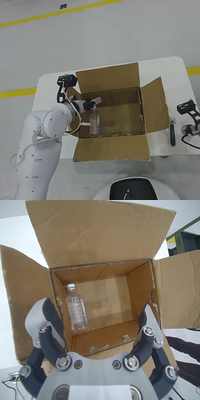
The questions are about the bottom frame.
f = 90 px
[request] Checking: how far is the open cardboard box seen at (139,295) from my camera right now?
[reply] 36.4 centimetres
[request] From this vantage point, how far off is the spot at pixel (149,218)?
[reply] 18.1 centimetres
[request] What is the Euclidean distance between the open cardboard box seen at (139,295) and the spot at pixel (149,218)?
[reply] 24.5 centimetres
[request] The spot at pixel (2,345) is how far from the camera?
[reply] 30.7 centimetres
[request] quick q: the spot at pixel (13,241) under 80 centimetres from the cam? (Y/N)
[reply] Y
